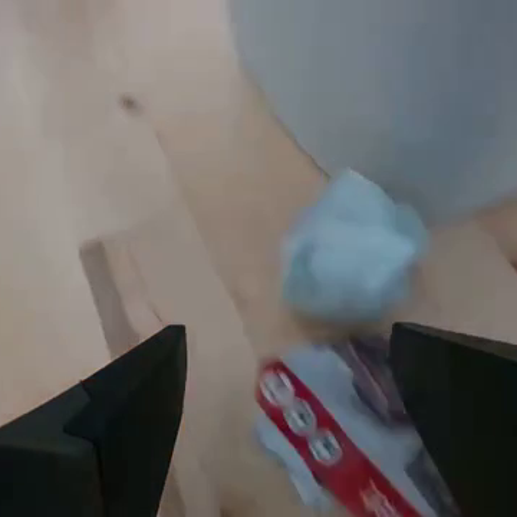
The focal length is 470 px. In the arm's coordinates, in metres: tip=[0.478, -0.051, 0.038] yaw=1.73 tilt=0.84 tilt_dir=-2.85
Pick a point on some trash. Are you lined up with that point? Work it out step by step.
Trash: pixel (354, 256)
Going straight down, the gripper lands at: (295, 369)
Gap right in the picture ≈ 0.018 m
Gap up in the picture ≈ 0.022 m
Picture right, in the arm's axes = (cos(yaw), sin(yaw)) = (cos(1.73), sin(1.73)) = (-0.159, 0.987)
Picture up, in the arm's axes = (-sin(yaw), cos(yaw)) = (-0.987, -0.159)
Move = gap right · picture right + gap up · picture up = 0.018 · (-0.159, 0.987) + 0.022 · (-0.987, -0.159) = (-0.025, 0.014) m
Target = tip + move = (0.478, -0.051) + (-0.025, 0.014) = (0.453, -0.037) m
Distance to move = √((-0.025)² + 0.014²) = 0.029 m
Lined up (within 0.02 m)? 0.029 ≥ 0.02, so no
